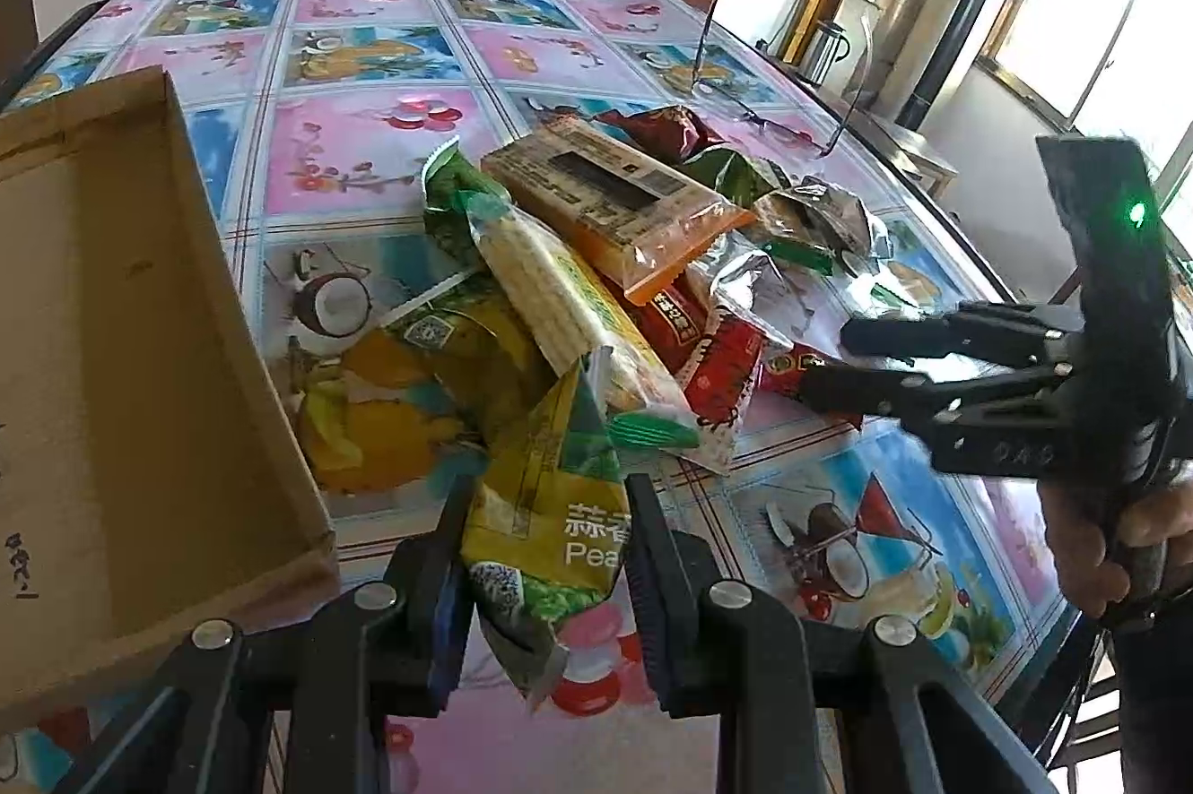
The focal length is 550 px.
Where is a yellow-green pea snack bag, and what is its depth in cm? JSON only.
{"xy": [547, 531], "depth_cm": 9.4}
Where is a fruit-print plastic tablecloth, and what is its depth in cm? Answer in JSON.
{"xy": [368, 155], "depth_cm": 26.4}
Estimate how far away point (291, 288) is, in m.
0.198
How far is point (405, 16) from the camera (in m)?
0.423
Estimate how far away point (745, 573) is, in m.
0.165
